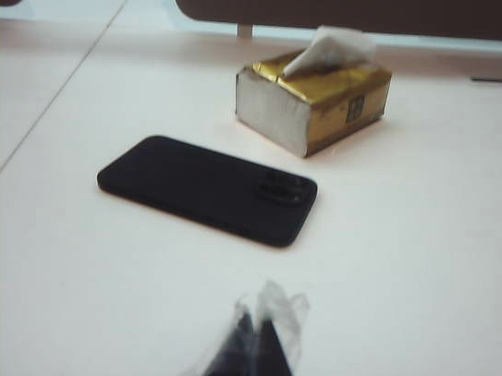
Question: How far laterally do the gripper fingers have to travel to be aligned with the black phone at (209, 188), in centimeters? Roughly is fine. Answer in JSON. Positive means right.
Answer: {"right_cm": -6}

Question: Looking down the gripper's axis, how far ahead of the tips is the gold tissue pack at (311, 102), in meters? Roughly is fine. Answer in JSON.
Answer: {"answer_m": 0.28}

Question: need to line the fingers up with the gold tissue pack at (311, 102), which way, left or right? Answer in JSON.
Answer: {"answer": "right"}

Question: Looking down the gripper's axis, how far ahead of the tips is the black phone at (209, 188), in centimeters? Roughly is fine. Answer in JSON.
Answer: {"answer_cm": 21}

